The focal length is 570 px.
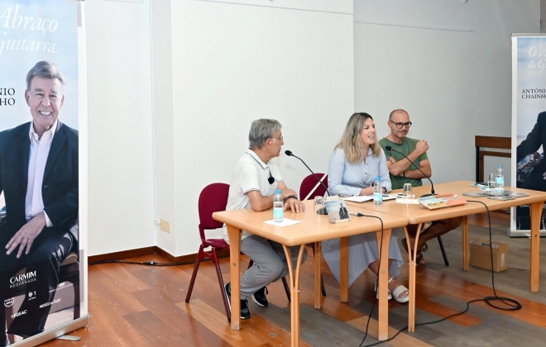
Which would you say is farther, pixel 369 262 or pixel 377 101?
pixel 377 101

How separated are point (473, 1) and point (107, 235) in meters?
5.22

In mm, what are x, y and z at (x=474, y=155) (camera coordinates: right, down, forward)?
(2592, -229, 7293)

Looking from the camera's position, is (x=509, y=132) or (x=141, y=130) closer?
(x=141, y=130)

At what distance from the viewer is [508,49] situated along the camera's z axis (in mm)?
7418

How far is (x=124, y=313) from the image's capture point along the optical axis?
3.71 m

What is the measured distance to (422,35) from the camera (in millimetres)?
6688

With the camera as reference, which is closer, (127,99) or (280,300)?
(280,300)

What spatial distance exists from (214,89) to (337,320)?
7.79 ft

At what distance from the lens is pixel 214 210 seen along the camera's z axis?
3.91m

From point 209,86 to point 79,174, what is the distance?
186 centimetres

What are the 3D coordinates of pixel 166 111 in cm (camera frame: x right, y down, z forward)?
(-92, -53, 490)

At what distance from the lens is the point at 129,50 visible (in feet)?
16.5

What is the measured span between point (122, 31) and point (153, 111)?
74 centimetres

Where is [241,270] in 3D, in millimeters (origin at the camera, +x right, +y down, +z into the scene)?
(-254, 794, 4633)

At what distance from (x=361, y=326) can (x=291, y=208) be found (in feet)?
2.72

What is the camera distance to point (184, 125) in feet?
15.9

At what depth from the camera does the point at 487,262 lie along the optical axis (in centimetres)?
453

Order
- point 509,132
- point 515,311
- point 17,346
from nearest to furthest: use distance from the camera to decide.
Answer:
point 17,346
point 515,311
point 509,132

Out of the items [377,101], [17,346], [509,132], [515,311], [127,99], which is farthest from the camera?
[509,132]

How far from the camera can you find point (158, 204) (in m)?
5.20

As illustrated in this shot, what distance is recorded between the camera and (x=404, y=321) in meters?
3.50

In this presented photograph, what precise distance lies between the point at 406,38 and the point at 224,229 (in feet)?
12.7
